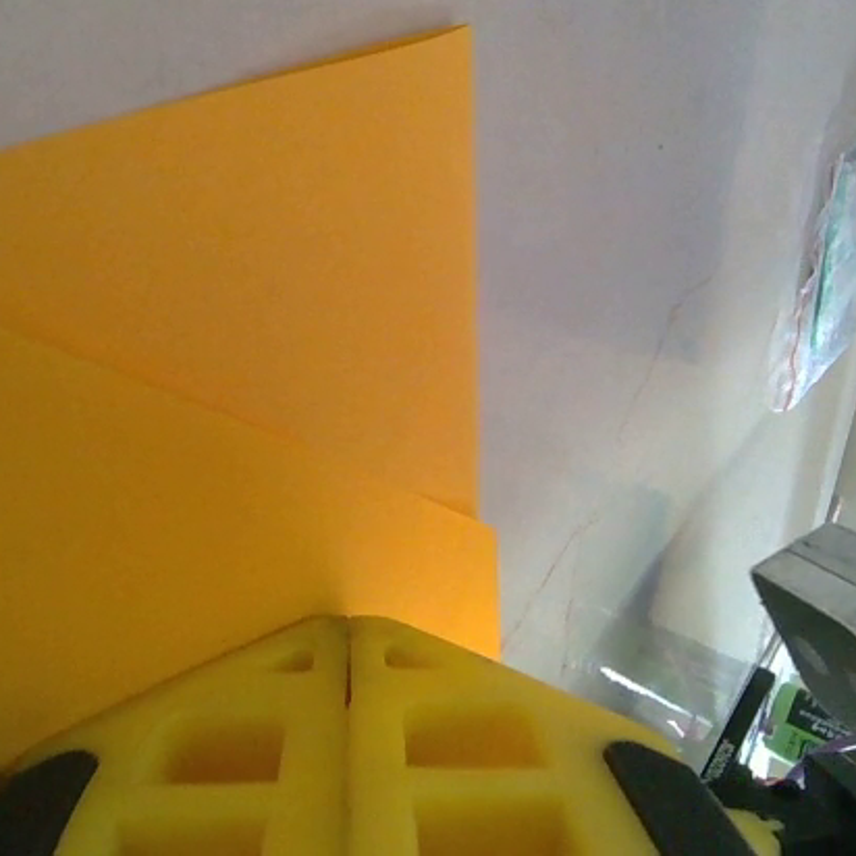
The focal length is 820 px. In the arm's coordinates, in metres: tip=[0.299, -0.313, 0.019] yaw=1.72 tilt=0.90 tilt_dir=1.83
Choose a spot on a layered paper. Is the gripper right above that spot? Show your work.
Layered paper: pixel (148, 356)
Going straight down, the gripper lands at: (322, 645)
Offset right in the image ≈ -0.021 m
Offset up in the image ≈ 0.043 m
Image right, in the arm's axes = (cos(yaw), sin(yaw)) = (cos(1.72), sin(1.72)) = (-0.149, 0.989)
Image up, in the arm's axes = (-sin(yaw), cos(yaw)) = (-0.989, -0.149)
Move = offset right · image right + offset up · image up = -0.021 · (-0.149, 0.989) + 0.043 · (-0.989, -0.149) = (-0.039, -0.027) m
Target = tip + move = (0.299, -0.313) + (-0.039, -0.027) = (0.260, -0.340) m
Length of the move = √((-0.039)² + (-0.027)²) = 0.047 m
Lined up (within 0.02 m)? 0.047 ≥ 0.02, so no
